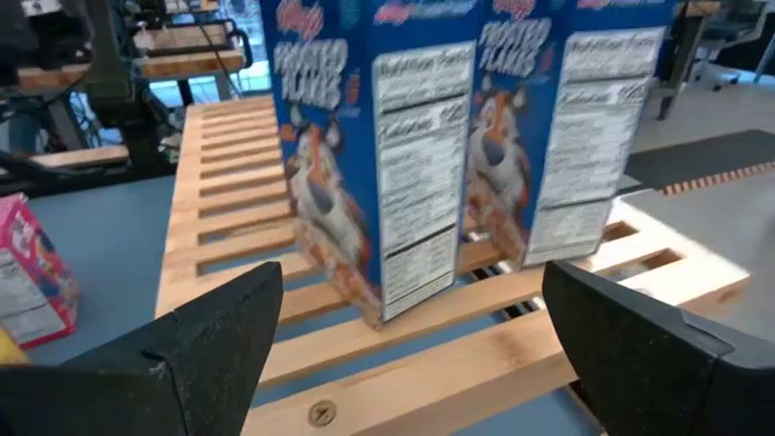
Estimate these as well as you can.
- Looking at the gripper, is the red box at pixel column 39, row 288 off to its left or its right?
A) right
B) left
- B) left
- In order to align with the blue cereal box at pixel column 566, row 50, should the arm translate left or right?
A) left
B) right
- B) right
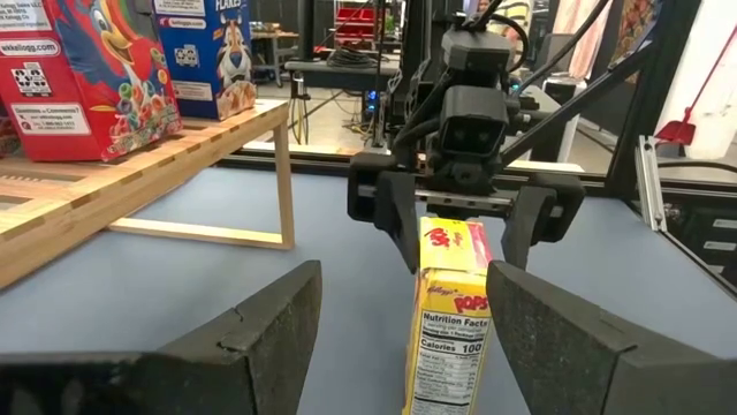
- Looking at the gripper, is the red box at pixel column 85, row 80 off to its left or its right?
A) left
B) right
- A) left
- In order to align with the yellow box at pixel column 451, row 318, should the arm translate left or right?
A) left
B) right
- B) right
